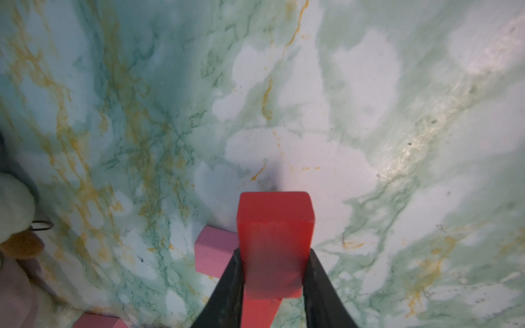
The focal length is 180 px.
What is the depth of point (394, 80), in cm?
7.8
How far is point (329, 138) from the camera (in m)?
0.093
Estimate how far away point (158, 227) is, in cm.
14.1
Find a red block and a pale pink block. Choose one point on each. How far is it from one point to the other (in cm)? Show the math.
Red block: pixel (276, 219), depth ≈ 7.1 cm
Pale pink block: pixel (217, 242), depth ≈ 11.7 cm
Offset in the image plane ≈ 4.6 cm
Depth offset = 11.7 − 7.1 = 4.6 cm
Total distance = √(offset in the image plane² + depth offset²) = √(4.6² + 4.6²) = 6.5 cm
